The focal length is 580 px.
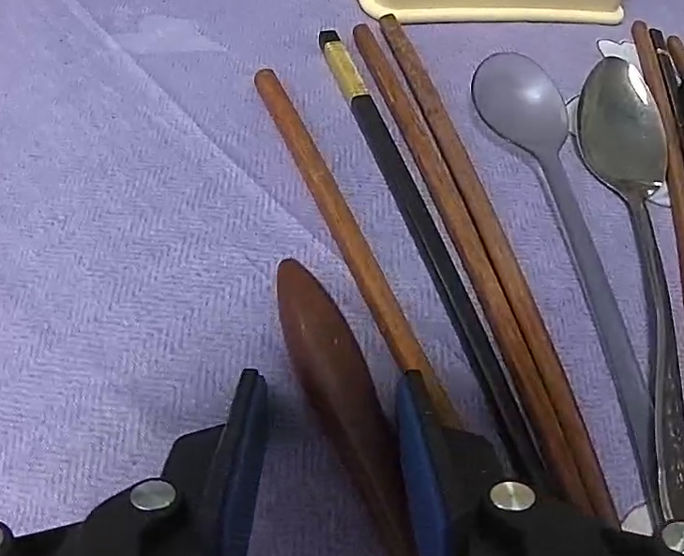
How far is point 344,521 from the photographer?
0.116 metres

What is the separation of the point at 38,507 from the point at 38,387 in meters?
0.031

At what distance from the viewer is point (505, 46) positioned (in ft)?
0.706

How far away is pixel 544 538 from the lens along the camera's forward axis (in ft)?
0.225

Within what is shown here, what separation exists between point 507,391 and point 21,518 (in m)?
0.118

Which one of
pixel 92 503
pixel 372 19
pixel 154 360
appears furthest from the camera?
pixel 372 19

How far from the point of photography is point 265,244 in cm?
15.4

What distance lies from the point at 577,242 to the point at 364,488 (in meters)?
0.095

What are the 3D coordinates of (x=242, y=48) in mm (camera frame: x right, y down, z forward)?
(-37, -86, 203)

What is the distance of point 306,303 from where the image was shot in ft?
0.425

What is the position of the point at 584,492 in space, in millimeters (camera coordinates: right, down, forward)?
(55, 50, 118)

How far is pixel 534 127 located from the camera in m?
0.179

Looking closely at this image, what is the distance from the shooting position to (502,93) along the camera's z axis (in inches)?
7.11

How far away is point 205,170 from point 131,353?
6.2 cm

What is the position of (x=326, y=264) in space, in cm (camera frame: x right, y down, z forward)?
(-0.4, -0.3, 15.2)

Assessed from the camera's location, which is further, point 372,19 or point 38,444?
point 372,19

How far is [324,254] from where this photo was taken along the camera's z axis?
0.503 feet

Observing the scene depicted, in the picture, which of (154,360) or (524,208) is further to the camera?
(524,208)

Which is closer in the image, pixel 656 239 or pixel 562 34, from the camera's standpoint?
pixel 656 239

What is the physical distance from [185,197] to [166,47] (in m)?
0.079

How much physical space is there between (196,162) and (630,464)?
5.83 inches

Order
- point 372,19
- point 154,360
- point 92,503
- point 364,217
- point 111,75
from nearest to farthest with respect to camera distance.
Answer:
point 92,503 < point 154,360 < point 364,217 < point 111,75 < point 372,19

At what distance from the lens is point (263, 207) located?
16.1cm
